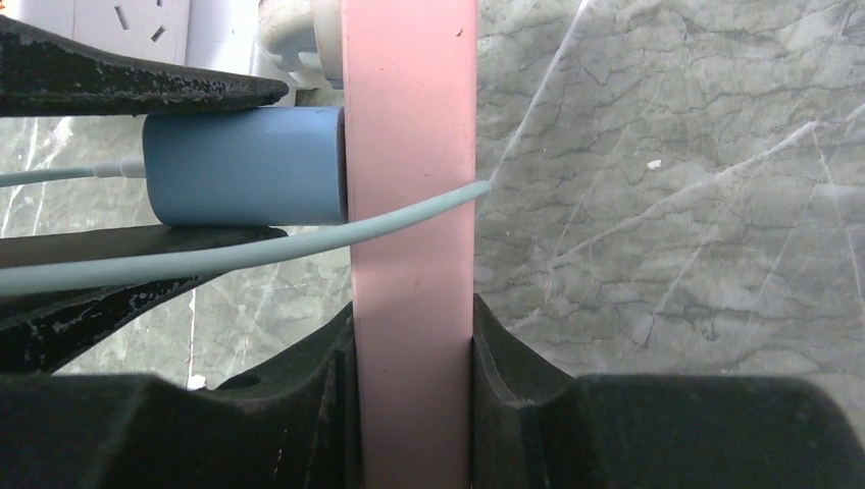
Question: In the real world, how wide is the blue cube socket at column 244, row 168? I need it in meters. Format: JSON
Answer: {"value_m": 0.024}

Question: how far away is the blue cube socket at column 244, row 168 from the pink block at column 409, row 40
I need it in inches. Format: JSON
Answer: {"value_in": 1.7}

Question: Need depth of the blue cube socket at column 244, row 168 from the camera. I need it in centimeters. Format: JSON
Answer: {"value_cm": 9.2}

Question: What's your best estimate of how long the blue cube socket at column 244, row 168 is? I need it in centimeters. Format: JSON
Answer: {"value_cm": 4.1}

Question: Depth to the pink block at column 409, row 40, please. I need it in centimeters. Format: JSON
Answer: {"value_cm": 8.7}

